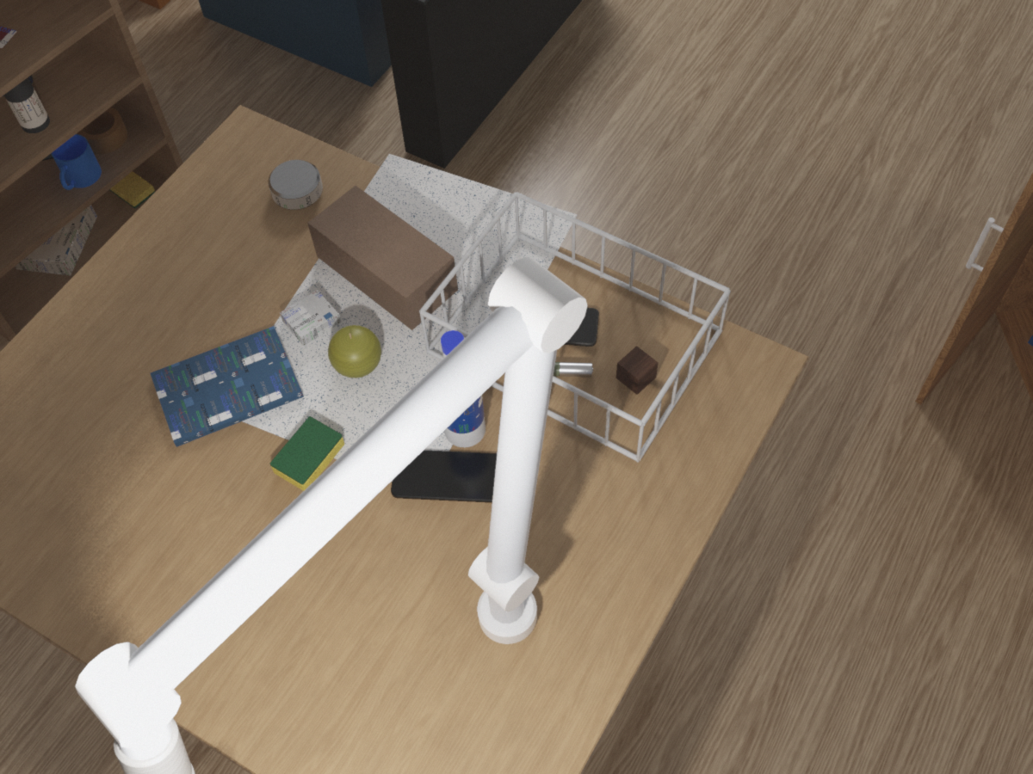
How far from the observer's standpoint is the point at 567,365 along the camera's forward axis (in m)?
1.69

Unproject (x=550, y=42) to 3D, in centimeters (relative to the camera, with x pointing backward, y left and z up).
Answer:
(-311.7, -9.2, 93.2)

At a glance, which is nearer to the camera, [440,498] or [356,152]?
[440,498]

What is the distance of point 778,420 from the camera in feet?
8.14

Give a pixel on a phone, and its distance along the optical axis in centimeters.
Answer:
[448, 476], 161.7 centimeters

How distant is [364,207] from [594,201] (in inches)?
44.79

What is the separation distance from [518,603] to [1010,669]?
124.9cm

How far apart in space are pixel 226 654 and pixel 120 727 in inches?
22.86

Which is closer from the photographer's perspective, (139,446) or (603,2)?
(139,446)

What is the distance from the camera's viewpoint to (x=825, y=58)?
10.014 feet

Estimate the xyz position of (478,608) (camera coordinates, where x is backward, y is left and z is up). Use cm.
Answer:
(-149.0, 4.9, -28.6)

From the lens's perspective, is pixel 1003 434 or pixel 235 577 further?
pixel 1003 434

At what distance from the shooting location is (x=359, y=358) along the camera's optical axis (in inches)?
65.50

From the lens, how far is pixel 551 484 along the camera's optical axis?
1615 mm

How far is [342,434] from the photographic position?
1667 mm

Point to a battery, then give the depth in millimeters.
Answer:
(572, 369), 1691 millimeters

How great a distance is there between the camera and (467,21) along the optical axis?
265.2cm

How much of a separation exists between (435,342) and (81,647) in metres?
0.65

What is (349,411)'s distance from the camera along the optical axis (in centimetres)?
168.8
